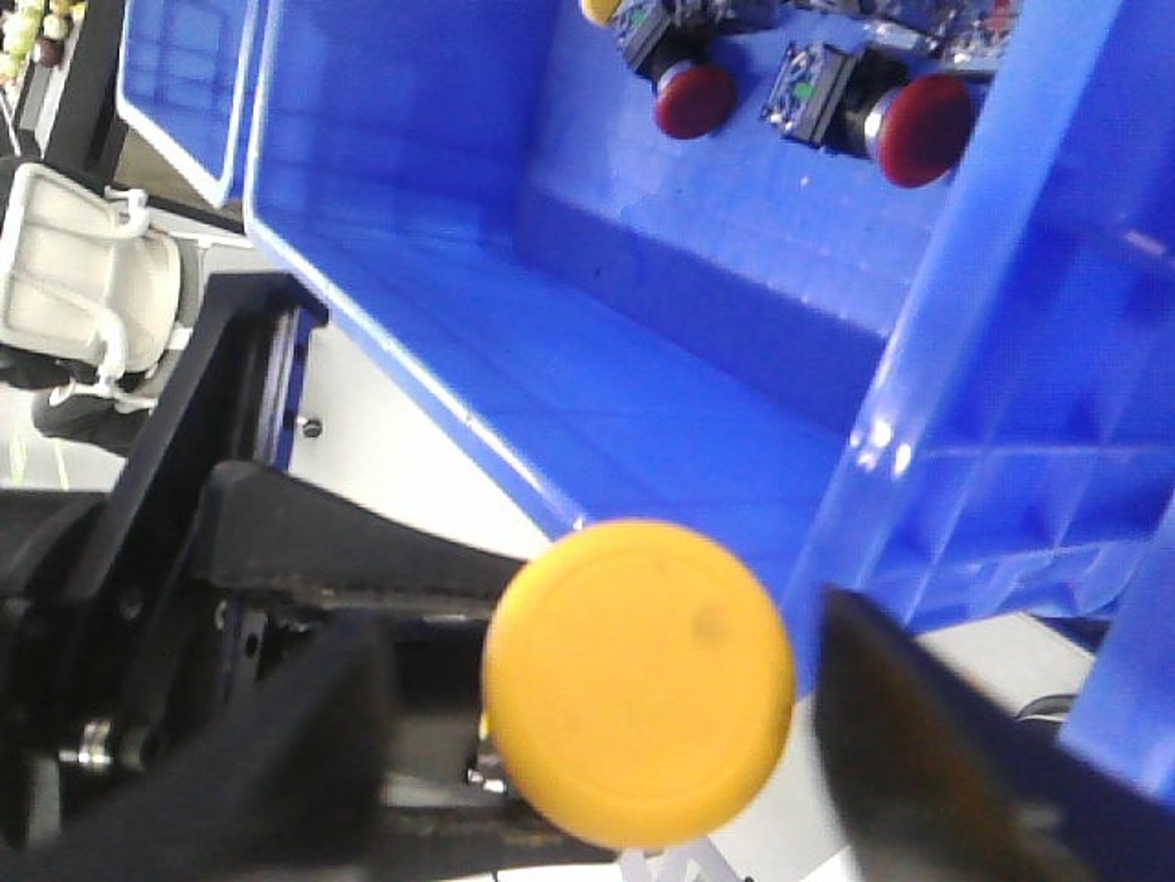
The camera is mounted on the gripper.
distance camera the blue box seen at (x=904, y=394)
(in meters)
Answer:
0.158
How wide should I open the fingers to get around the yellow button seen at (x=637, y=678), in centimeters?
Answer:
3.4
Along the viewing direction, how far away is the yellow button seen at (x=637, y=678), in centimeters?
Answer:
9.8
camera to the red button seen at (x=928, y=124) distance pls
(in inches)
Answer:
12.2
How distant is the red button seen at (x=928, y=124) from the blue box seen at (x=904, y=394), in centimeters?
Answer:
18.9
